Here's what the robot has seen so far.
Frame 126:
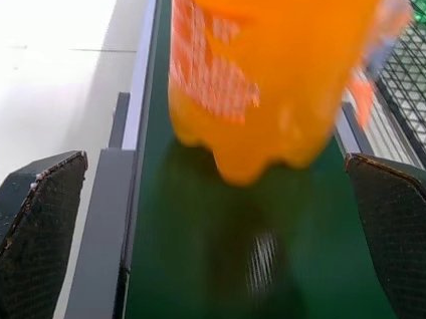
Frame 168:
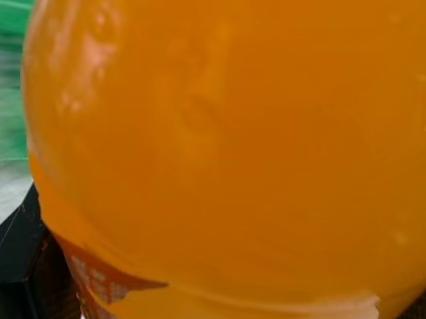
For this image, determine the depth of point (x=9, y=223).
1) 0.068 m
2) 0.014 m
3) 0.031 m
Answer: 1)
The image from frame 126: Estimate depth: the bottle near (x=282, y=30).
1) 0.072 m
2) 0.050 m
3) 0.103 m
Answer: 3)
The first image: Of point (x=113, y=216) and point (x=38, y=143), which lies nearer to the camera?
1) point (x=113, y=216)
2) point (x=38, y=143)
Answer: 1)
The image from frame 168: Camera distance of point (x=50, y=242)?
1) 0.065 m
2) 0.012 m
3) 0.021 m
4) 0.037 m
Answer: 1)
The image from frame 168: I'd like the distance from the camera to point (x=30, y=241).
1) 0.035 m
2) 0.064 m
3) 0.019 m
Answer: 2)
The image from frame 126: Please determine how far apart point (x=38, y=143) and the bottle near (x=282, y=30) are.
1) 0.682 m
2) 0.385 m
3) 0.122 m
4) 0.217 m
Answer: 4)
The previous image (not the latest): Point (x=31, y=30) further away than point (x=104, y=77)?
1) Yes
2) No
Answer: 1)
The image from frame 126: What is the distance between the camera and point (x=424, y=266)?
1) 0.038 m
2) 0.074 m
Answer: 2)
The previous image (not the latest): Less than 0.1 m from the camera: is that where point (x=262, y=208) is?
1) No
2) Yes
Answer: 1)
